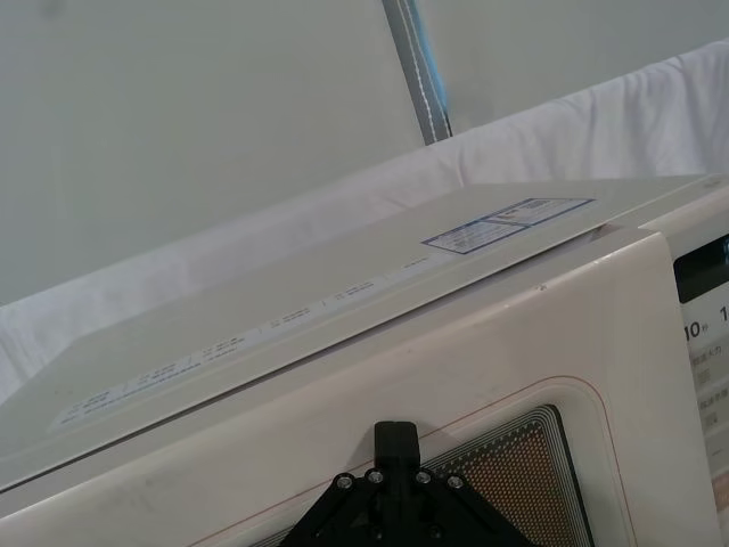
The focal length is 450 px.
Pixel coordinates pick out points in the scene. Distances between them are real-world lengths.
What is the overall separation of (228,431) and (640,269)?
18.5 cm

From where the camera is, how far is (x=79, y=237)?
26.95 inches

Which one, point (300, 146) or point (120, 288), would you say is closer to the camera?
point (120, 288)

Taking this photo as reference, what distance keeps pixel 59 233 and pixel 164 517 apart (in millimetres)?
660

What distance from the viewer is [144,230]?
704 millimetres

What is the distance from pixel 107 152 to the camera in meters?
0.678

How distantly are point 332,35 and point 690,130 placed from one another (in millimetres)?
553

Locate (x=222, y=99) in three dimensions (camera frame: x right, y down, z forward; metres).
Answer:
(-0.227, -0.274, 0.703)

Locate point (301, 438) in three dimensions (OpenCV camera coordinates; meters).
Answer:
(-0.026, 0.063, 0.175)

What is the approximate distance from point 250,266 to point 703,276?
402mm

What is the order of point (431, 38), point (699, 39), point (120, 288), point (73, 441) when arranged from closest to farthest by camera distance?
point (73, 441) < point (120, 288) < point (431, 38) < point (699, 39)

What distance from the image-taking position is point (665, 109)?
618 millimetres

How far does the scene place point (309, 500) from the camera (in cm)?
17.7

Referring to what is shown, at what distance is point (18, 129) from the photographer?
25.46 inches

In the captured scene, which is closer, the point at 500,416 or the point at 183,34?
the point at 500,416

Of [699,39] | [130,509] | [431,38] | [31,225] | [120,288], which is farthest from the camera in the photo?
[699,39]

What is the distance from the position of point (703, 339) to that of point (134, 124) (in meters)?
0.741

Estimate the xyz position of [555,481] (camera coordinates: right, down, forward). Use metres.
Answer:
(0.084, 0.092, 0.200)

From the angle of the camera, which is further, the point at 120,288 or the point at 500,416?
the point at 120,288

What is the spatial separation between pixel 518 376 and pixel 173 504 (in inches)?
5.69

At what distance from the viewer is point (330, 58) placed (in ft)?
2.391

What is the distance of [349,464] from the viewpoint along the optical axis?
0.179 metres

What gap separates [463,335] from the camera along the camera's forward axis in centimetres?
18.2
